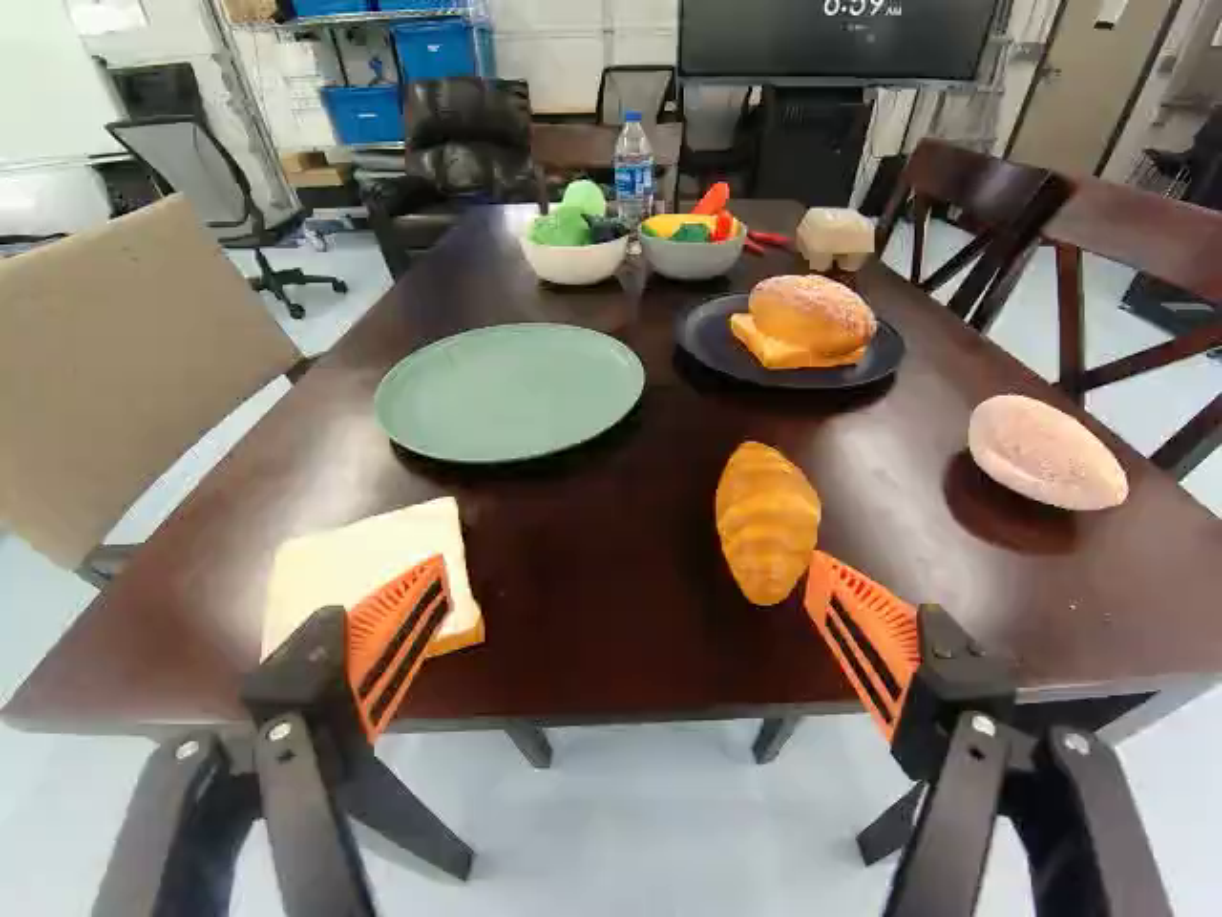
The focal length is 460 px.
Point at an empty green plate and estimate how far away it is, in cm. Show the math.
Location: (510, 394)
Edges: (374, 408), (644, 380)
Size in the image = sqrt((644 - 374)**2 + (408 - 380)**2) = 271 px
Physical size ~ 24.5 cm
Distance = focal length * physical size / size in the image = 460 * 24.5 / 271 = 41.6 cm
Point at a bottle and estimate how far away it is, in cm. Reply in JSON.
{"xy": [634, 165], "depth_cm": 65.4}
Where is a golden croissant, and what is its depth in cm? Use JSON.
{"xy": [768, 522], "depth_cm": 27.0}
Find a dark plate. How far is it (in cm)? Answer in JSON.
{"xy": [881, 365], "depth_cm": 46.8}
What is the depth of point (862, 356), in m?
0.489
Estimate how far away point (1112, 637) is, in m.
0.252
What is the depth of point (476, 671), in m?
0.242
